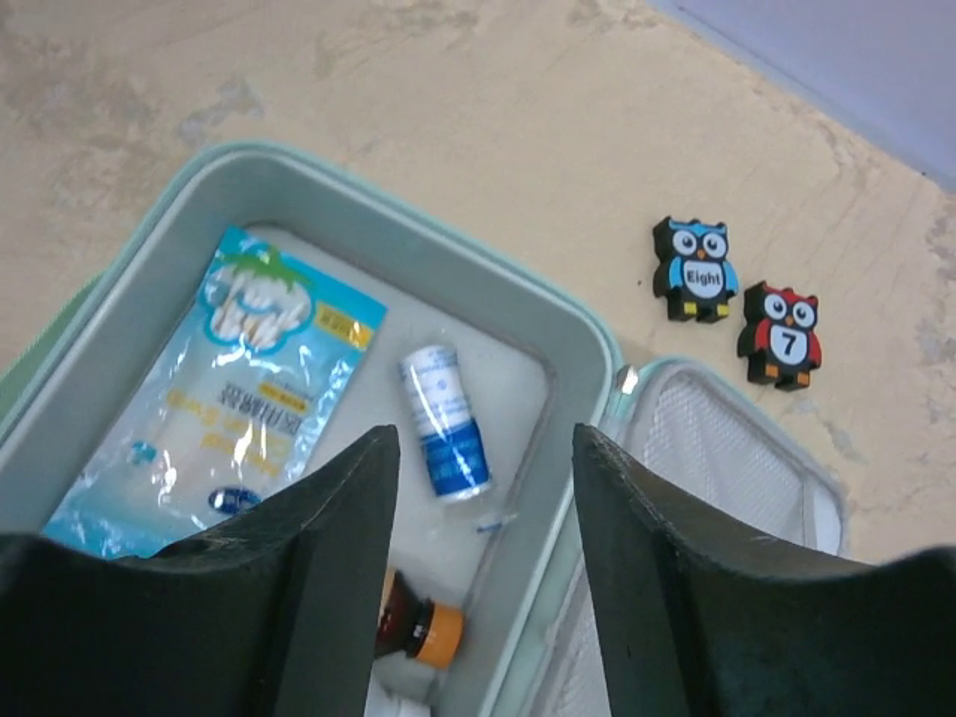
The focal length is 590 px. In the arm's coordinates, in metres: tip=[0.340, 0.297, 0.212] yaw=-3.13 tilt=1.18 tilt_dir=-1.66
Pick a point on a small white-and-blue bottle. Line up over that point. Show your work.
Small white-and-blue bottle: pixel (445, 421)
Spot straight below the gripper: (408, 495)
Offset right in the image ≈ 0.015 m
Offset up in the image ≈ 0.035 m
Image right, in the arm's axes = (cos(yaw), sin(yaw)) = (cos(-3.13), sin(-3.13)) = (-1.000, -0.012)
Image up, in the arm's axes = (-sin(yaw), cos(yaw)) = (0.012, -1.000)
Move = offset right * image right + offset up * image up = 0.015 * (-1.000, -0.012) + 0.035 * (0.012, -1.000) = (-0.015, -0.035) m
Goal = tip + move = (0.340, 0.297) + (-0.015, -0.035) = (0.325, 0.262) m
Distance to move = sqrt((-0.015)^2 + (-0.035)^2) = 0.038 m
Lined up already (within 0.02 m)? 0.038 >= 0.02, so no
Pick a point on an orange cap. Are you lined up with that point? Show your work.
Orange cap: pixel (439, 637)
Spot straight below the gripper: (408, 495)
Offset right in the image ≈ 0.014 m
Offset up in the image ≈ -0.069 m
Image right, in the arm's axes = (cos(yaw), sin(yaw)) = (cos(-3.13), sin(-3.13)) = (-1.000, -0.012)
Image up, in the arm's axes = (-sin(yaw), cos(yaw)) = (0.012, -1.000)
Move = offset right * image right + offset up * image up = 0.014 * (-1.000, -0.012) + (-0.069) * (0.012, -1.000) = (-0.015, 0.069) m
Goal = tip + move = (0.340, 0.297) + (-0.015, 0.069) = (0.325, 0.366) m
Distance to move = sqrt((-0.015)^2 + 0.069^2) = 0.071 m
Lined up (within 0.02 m)? 0.071 >= 0.02, so no
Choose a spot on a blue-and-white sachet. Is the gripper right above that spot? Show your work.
Blue-and-white sachet: pixel (223, 390)
Spot straight below the gripper: (408, 495)
Offset right in the image ≈ -0.097 m
Offset up in the image ≈ 0.047 m
Image right, in the arm's axes = (cos(yaw), sin(yaw)) = (cos(-3.13), sin(-3.13)) = (-1.000, -0.012)
Image up, in the arm's axes = (-sin(yaw), cos(yaw)) = (0.012, -1.000)
Move = offset right * image right + offset up * image up = -0.097 * (-1.000, -0.012) + 0.047 * (0.012, -1.000) = (0.098, -0.046) m
Goal = tip + move = (0.340, 0.297) + (0.098, -0.046) = (0.438, 0.251) m
Distance to move = sqrt(0.098^2 + (-0.046)^2) = 0.108 m
Lined up (within 0.02 m)? 0.108 >= 0.02, so no
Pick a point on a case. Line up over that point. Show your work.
Case: pixel (194, 194)
Spot straight below the gripper: (408, 495)
Offset right in the image ≈ -0.109 m
Offset up in the image ≈ 0.122 m
Image right, in the arm's axes = (cos(yaw), sin(yaw)) = (cos(-3.13), sin(-3.13)) = (-1.000, -0.012)
Image up, in the arm's axes = (-sin(yaw), cos(yaw)) = (0.012, -1.000)
Move = offset right * image right + offset up * image up = -0.109 * (-1.000, -0.012) + 0.122 * (0.012, -1.000) = (0.110, -0.121) m
Goal = tip + move = (0.340, 0.297) + (0.110, -0.121) = (0.450, 0.176) m
Distance to move = sqrt(0.110^2 + (-0.121)^2) = 0.164 m
Lined up already (within 0.02 m)? 0.164 >= 0.02, so no
